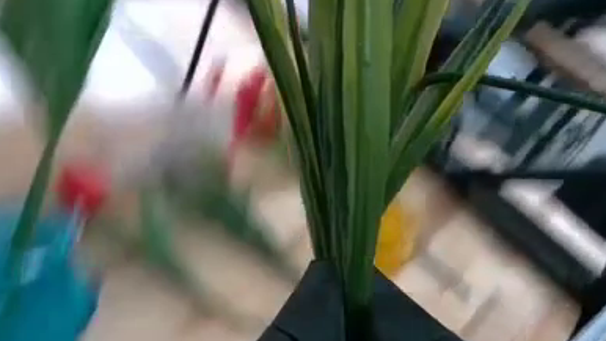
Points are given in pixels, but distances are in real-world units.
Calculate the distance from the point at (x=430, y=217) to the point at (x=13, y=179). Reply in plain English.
Best guess: 17.4 inches.
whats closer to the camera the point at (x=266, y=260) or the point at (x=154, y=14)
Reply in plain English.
The point at (x=266, y=260).
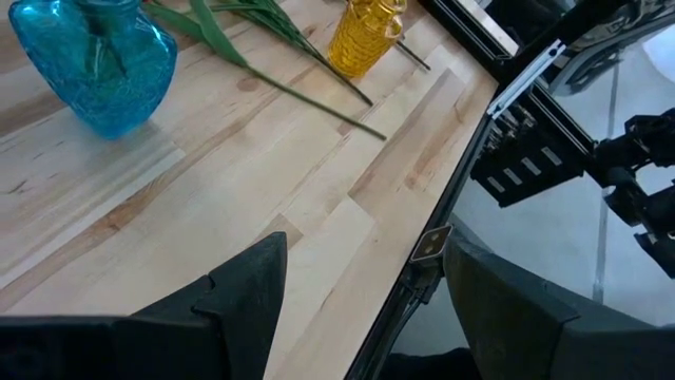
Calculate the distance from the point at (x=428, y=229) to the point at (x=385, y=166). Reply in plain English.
Best guess: 3.5 inches.
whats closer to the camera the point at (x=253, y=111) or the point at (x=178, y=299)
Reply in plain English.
The point at (x=178, y=299).
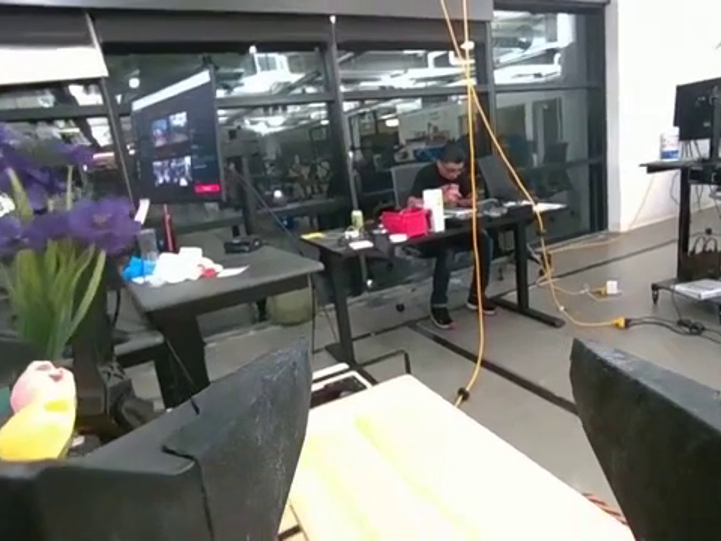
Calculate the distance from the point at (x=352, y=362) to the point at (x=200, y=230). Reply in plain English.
Best guess: 55.9 inches.
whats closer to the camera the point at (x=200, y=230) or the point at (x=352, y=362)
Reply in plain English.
The point at (x=352, y=362).
